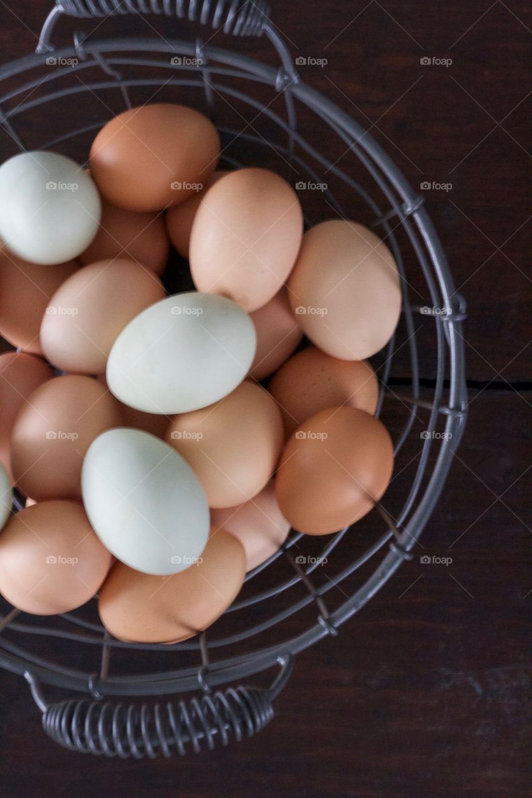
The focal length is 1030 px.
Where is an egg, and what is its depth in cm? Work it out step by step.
Location: (181, 353)
Endpoints: (110, 385), (252, 323)
Size in pixels = √((252 - 110)² + (385 - 323)²) = 155 px
Real size ≈ 5.7 cm
Distance from the camera = focal length · real size / size in pixels = 1030 · 5.7 / 155 = 37.9 cm
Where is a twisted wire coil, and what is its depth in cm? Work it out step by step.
Location: (159, 724)
Endpoints: (45, 732), (272, 714)
Size in pixels = √((272 - 45)² + (732 - 714)²) = 228 px
Real size ≈ 8.3 cm
Distance from the camera = focal length · real size / size in pixels = 1030 · 8.3 / 228 = 37.5 cm
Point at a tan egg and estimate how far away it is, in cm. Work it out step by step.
Location: (173, 595)
Endpoints: (103, 623), (244, 566)
Size in pixels = √((244 - 103)² + (623 - 566)²) = 152 px
Real size ≈ 5.8 cm
Distance from the camera = focal length · real size / size in pixels = 1030 · 5.8 / 152 = 39.3 cm
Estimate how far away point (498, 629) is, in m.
0.47
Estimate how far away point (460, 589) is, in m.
0.47
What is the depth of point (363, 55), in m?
0.47
